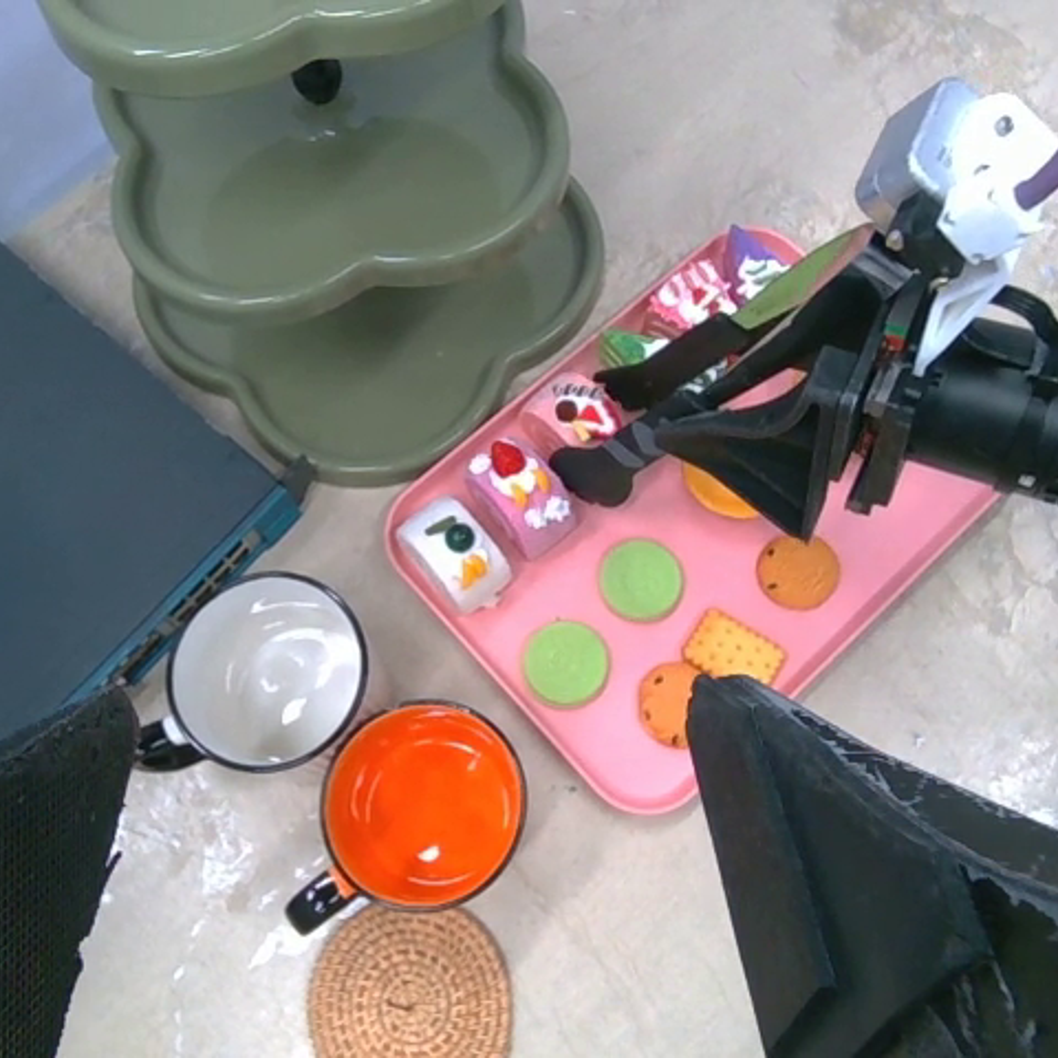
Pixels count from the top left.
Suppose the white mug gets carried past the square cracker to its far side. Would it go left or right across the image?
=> right
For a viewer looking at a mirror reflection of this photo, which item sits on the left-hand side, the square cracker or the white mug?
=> the square cracker
